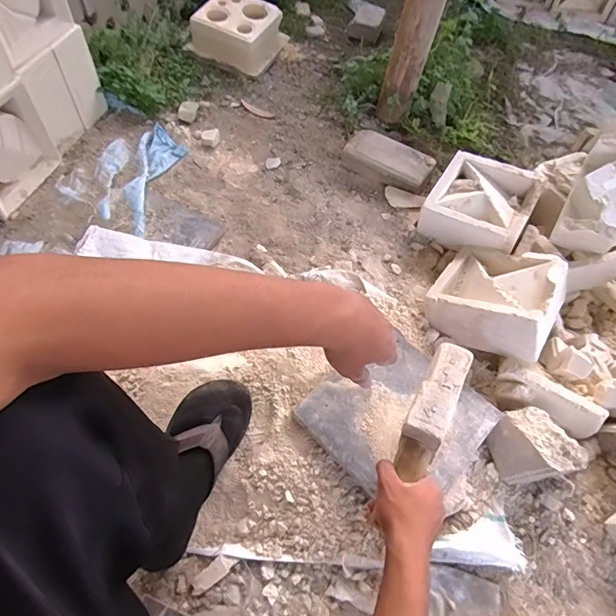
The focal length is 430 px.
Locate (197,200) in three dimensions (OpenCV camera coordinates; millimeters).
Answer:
(-259, -251, 1000)

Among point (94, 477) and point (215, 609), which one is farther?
point (215, 609)

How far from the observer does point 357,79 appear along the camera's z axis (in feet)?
3.995

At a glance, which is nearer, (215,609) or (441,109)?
(215,609)

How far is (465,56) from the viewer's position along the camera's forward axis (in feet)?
3.751

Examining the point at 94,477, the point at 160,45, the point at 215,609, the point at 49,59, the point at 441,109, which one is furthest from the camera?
the point at 160,45

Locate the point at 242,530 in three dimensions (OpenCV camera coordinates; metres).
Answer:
(-0.097, 0.331, 0.637)

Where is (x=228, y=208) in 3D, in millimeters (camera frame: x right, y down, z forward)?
(-184, -231, 997)

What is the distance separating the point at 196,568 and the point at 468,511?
42.6 centimetres

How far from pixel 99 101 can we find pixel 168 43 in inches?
15.33

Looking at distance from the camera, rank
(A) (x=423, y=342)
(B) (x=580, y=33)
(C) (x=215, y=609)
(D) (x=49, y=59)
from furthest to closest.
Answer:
(B) (x=580, y=33)
(D) (x=49, y=59)
(A) (x=423, y=342)
(C) (x=215, y=609)

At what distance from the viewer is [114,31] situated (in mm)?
1121

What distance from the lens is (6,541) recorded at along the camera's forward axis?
206 millimetres

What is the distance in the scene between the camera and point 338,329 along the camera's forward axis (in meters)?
0.366

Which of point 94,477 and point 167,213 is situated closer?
point 94,477

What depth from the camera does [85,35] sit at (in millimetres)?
1025

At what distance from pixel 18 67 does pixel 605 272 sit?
1.249 meters

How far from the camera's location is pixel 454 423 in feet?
2.257

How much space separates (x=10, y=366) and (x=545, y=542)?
2.539 feet

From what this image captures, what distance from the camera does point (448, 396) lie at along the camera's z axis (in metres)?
0.544

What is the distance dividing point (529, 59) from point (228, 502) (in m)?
1.597

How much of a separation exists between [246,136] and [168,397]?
755mm

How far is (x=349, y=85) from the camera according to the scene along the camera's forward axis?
3.995 ft
